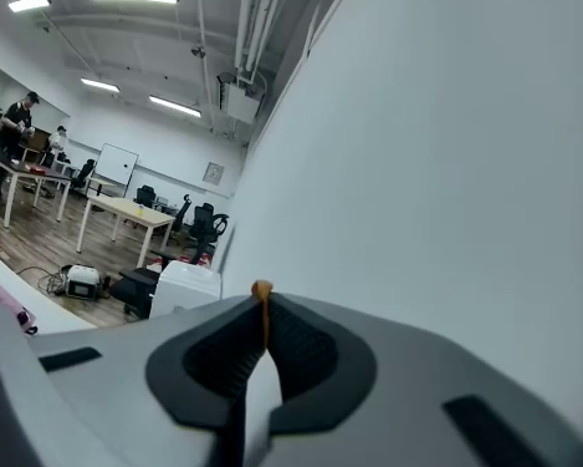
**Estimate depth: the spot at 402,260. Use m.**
0.12

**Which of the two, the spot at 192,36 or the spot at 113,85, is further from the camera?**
spot at 113,85

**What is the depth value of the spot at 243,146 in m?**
4.61

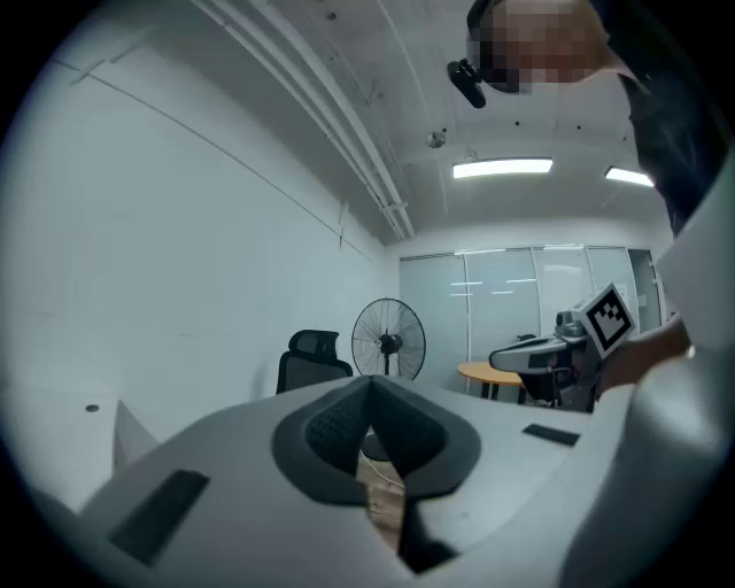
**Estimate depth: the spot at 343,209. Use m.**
1.95

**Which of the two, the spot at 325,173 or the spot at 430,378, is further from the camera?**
spot at 430,378

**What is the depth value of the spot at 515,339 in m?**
2.05

